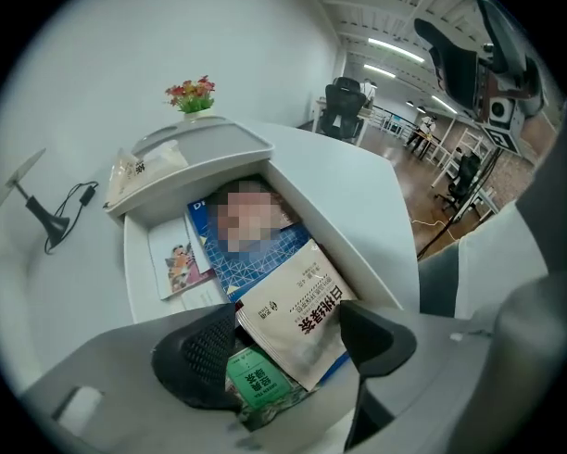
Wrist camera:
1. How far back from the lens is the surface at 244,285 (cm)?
9.9 centimetres.
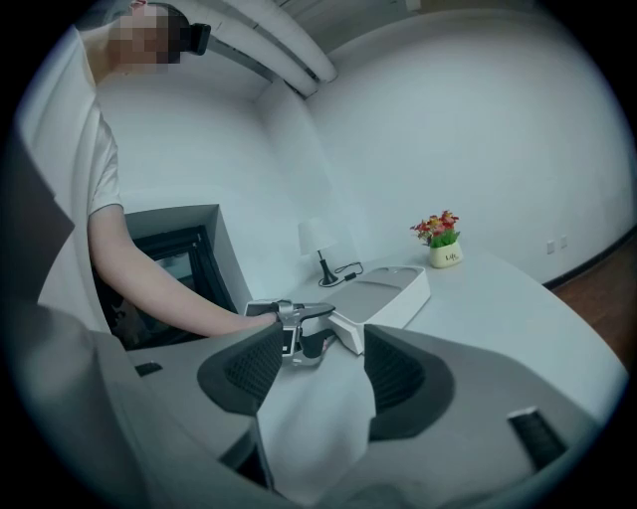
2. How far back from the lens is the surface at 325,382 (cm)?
21.9 centimetres.
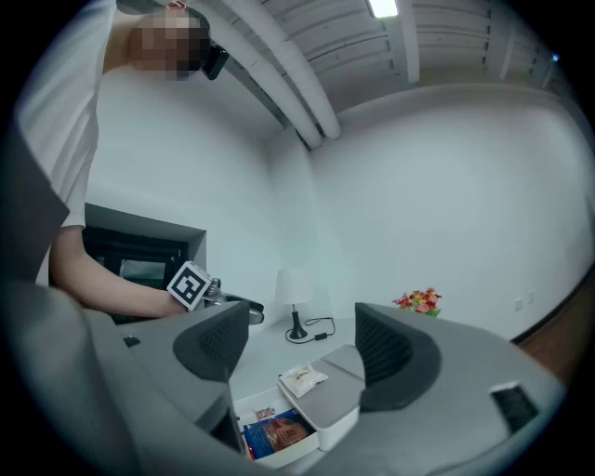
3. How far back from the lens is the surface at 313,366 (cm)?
29.1 centimetres.
